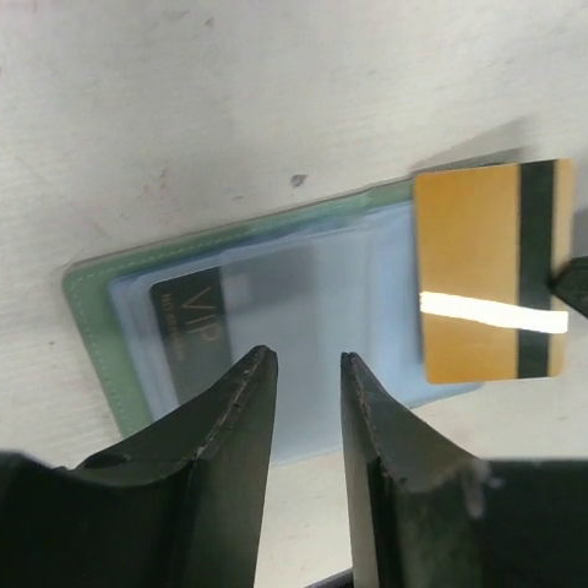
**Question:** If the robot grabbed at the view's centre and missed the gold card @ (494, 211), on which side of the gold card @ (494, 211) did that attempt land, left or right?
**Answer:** left

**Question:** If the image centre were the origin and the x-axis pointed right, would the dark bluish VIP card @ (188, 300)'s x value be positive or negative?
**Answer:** negative

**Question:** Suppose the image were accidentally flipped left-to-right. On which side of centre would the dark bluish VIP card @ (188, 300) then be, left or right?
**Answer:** right

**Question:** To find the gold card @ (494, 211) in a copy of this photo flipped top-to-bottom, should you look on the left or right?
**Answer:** right

